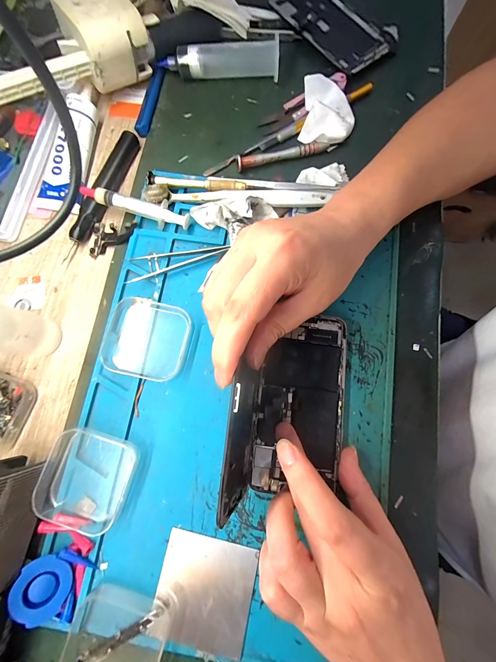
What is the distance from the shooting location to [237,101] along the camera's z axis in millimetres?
288

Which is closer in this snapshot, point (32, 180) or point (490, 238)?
point (32, 180)

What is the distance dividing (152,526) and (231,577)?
6.9cm

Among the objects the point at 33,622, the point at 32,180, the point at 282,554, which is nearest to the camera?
the point at 282,554

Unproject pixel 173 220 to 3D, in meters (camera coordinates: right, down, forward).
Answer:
(-0.070, -0.103, 0.248)

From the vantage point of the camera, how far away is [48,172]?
258mm

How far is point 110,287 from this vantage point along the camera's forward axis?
0.240m

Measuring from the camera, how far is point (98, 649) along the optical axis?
0.600 feet

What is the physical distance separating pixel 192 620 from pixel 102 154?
417 mm

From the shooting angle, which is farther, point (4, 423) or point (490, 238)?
point (490, 238)

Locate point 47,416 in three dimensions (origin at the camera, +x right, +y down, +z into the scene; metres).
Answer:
(-0.172, 0.073, 0.227)

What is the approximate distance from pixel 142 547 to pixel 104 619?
0.048 meters

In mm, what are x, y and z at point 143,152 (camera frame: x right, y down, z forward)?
(-110, -188, 278)

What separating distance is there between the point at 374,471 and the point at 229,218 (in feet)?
0.779

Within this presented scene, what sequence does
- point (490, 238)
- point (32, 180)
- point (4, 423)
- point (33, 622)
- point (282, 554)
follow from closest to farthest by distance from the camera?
point (282, 554)
point (33, 622)
point (4, 423)
point (32, 180)
point (490, 238)

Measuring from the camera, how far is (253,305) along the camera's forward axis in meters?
0.139

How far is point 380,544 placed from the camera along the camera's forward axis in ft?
0.467

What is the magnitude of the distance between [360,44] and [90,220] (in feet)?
1.136

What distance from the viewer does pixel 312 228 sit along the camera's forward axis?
152mm

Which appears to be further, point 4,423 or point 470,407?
point 470,407

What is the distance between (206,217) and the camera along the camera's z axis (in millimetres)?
245

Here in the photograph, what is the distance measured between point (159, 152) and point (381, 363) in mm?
302

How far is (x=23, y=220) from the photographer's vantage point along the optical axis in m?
0.260
